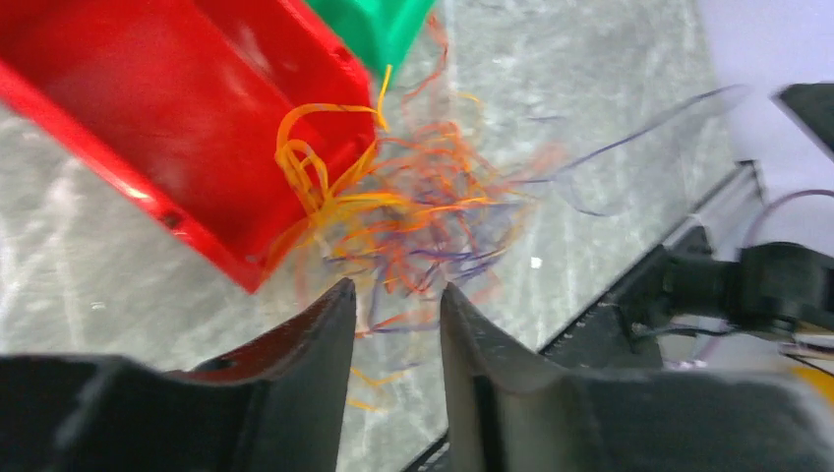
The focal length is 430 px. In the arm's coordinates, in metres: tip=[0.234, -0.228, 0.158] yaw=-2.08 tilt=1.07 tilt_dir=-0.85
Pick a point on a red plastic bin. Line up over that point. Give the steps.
Red plastic bin: pixel (160, 83)
Spot straight below the gripper: (287, 281)
Offset right in the picture ≈ -0.078 m
Offset up in the picture ≈ 0.111 m
Picture right, in the arm's axes = (cos(yaw), sin(yaw)) = (cos(-2.08), sin(-2.08)) = (-0.487, -0.873)
Picture up, in the arm's axes = (-sin(yaw), cos(yaw)) = (0.873, -0.487)
Move = offset right × picture right + offset up × picture up = -0.078 × (-0.487, -0.873) + 0.111 × (0.873, -0.487) = (0.135, 0.014) m
New position = tip + move = (0.234, -0.228) + (0.135, 0.014) = (0.369, -0.214) m
Length of the move = √(0.135² + 0.014²) = 0.136 m
Lined up already (within 0.02 m)? 0.136 ≥ 0.02, so no
